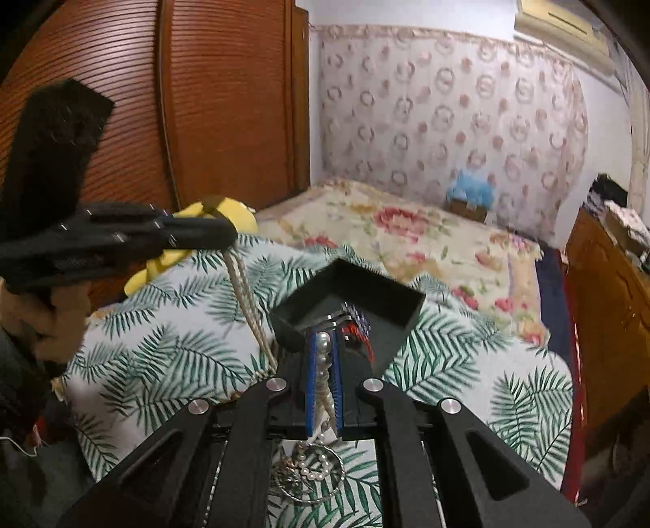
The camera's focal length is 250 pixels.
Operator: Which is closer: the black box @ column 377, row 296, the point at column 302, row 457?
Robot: the point at column 302, row 457
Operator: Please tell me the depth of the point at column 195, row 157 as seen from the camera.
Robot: 81.1 centimetres
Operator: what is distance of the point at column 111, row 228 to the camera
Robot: 8.9 centimetres
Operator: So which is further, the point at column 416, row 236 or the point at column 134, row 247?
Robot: the point at column 416, row 236
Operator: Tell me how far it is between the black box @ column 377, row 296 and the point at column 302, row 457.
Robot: 21.1 centimetres
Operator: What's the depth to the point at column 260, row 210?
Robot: 112.2 centimetres
